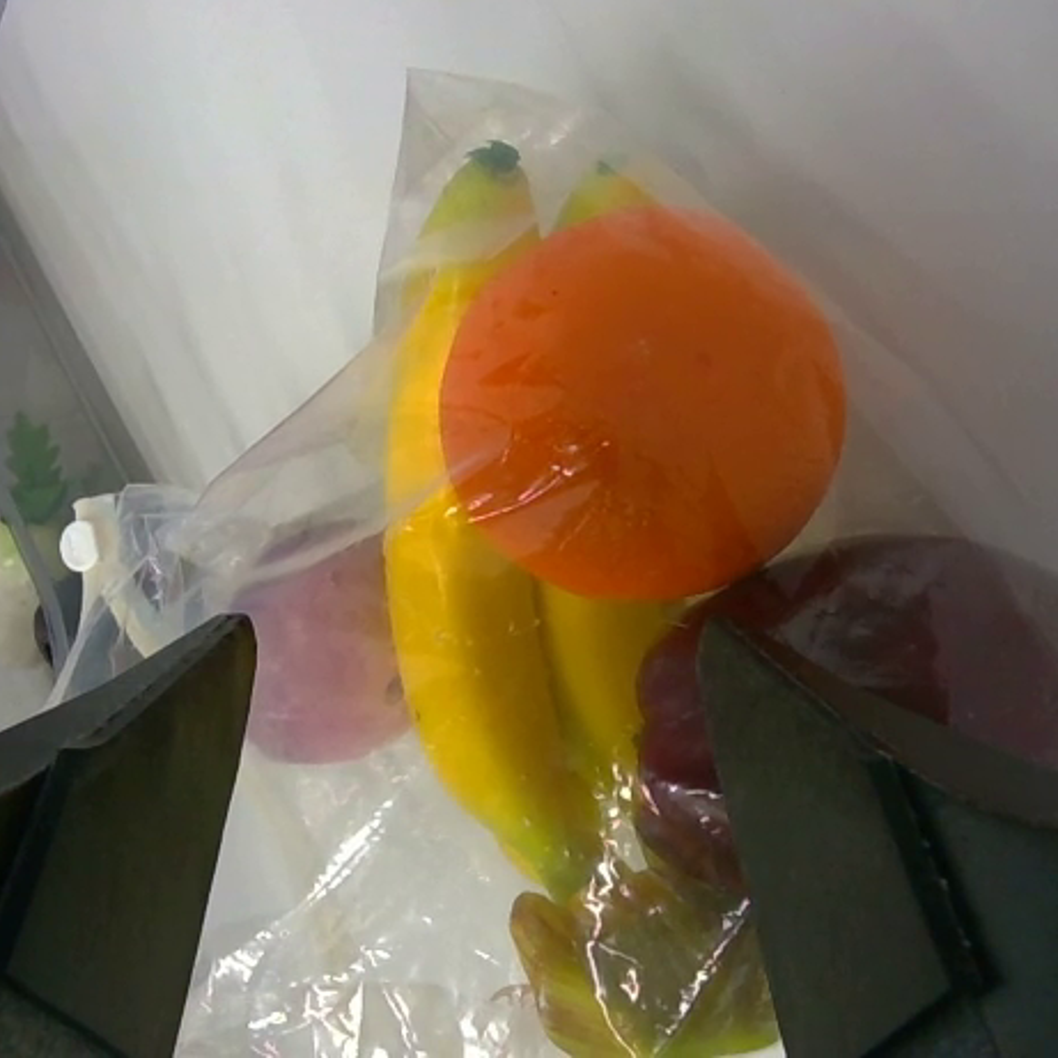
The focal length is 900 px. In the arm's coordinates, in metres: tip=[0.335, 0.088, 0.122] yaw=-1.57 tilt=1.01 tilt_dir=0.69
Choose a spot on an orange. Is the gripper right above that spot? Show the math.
Orange: at (646, 402)
Going straight down, the gripper lands at: (560, 608)
Offset right in the image ≈ 0.016 m
Offset up in the image ≈ 0.037 m
Image right, in the arm's axes = (cos(yaw), sin(yaw)) = (cos(-1.57), sin(-1.57)) = (0.001, -1.000)
Image up, in the arm's axes = (-sin(yaw), cos(yaw)) = (1.000, 0.001)
Move = offset right × image right + offset up × image up = 0.016 × (0.001, -1.000) + 0.037 × (1.000, 0.001) = (0.037, -0.016) m
Target = tip + move = (0.335, 0.088) + (0.037, -0.016) = (0.372, 0.072) m
Distance to move = √(0.037² + (-0.016)²) = 0.040 m
Lined up (within 0.02 m)? 0.040 ≥ 0.02, so no
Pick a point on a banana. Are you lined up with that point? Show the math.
Banana: at (462, 604)
Going straight down, the gripper lands at: (560, 608)
Offset right in the image ≈ -0.015 m
Offset up in the image ≈ 0.000 m
Image right, in the arm's axes = (cos(yaw), sin(yaw)) = (cos(-1.57), sin(-1.57)) = (0.001, -1.000)
Image up, in the arm's axes = (-sin(yaw), cos(yaw)) = (1.000, 0.001)
Move = offset right × image right + offset up × image up = -0.015 × (0.001, -1.000) + 0.000 × (1.000, 0.001) = (0.000, 0.015) m
Target = tip + move = (0.335, 0.088) + (0.000, 0.015) = (0.335, 0.103) m
Distance to move = √(0.000² + 0.015²) = 0.015 m
Lined up (within 0.02 m)? 0.015 < 0.02, so yes
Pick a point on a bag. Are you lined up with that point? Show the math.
Bag: at (604, 432)
Going straight down, the gripper lands at: (560, 608)
Offset right in the image ≈ 0.011 m
Offset up in the image ≈ 0.032 m
Image right, in the arm's axes = (cos(yaw), sin(yaw)) = (cos(-1.57), sin(-1.57)) = (0.001, -1.000)
Image up, in the arm's axes = (-sin(yaw), cos(yaw)) = (1.000, 0.001)
Move = offset right × image right + offset up × image up = 0.011 × (0.001, -1.000) + 0.032 × (1.000, 0.001) = (0.032, -0.011) m
Target = tip + move = (0.335, 0.088) + (0.032, -0.011) = (0.367, 0.077) m
Distance to move = √(0.032² + (-0.011)²) = 0.034 m
Lined up (within 0.02 m)? 0.034 ≥ 0.02, so no
